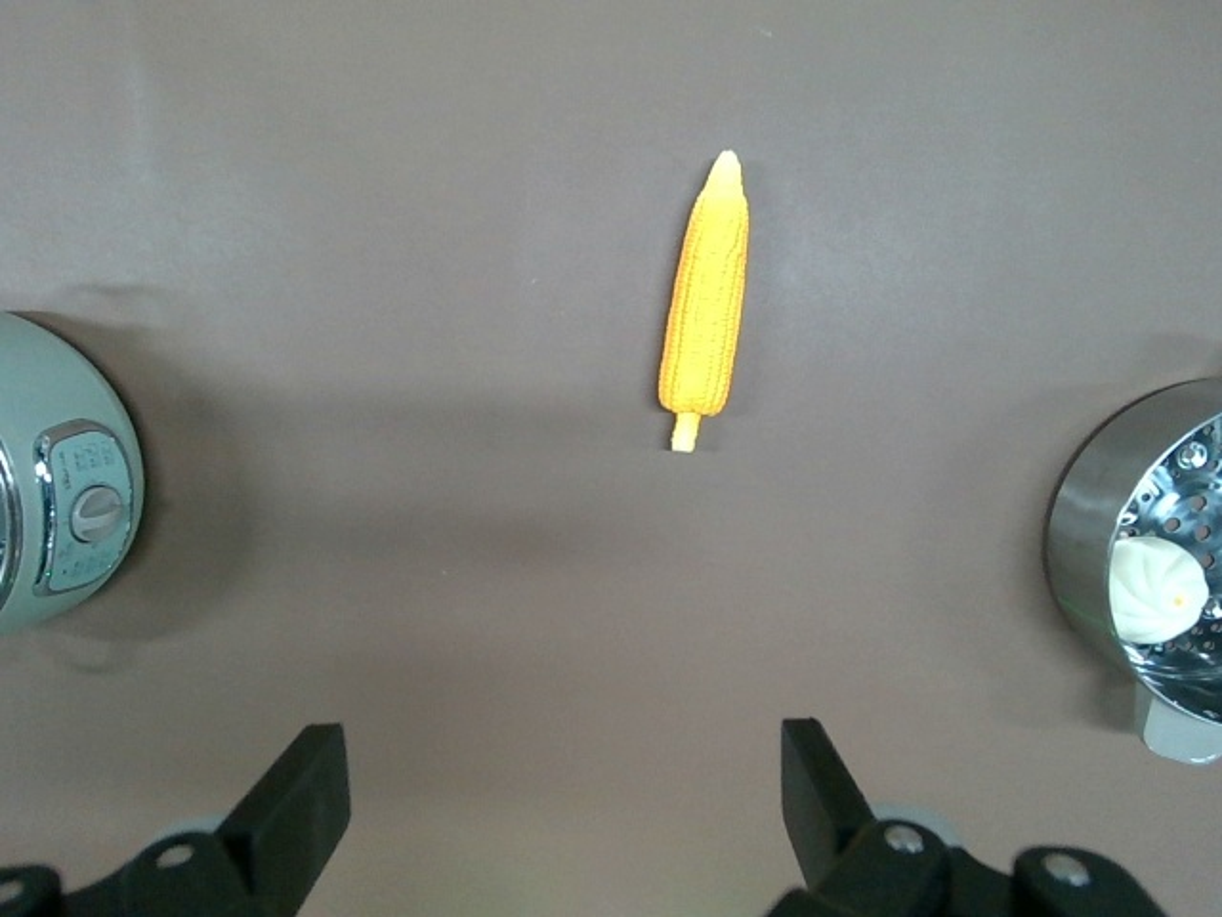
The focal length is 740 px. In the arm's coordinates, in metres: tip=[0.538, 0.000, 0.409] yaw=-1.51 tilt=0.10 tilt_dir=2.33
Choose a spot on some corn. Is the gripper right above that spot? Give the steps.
Corn: pixel (707, 304)
Where the gripper would land: (636, 444)
Gap right in the picture ≈ 0.051 m
Gap up in the picture ≈ 0.102 m
Picture right, in the arm's axes = (cos(yaw), sin(yaw)) = (cos(-1.51), sin(-1.51)) = (0.061, -0.998)
Picture up, in the arm's axes = (-sin(yaw), cos(yaw)) = (0.998, 0.061)
Move = gap right * picture right + gap up * picture up = 0.051 * (0.061, -0.998) + 0.102 * (0.998, 0.061) = (0.105, -0.045) m
Goal = tip + move = (0.538, 0.000) + (0.105, -0.045) = (0.643, -0.045) m
Distance to move = sqrt(0.105^2 + (-0.045)^2) = 0.114 m
Lined up (within 0.02 m)? 0.114 >= 0.02, so no
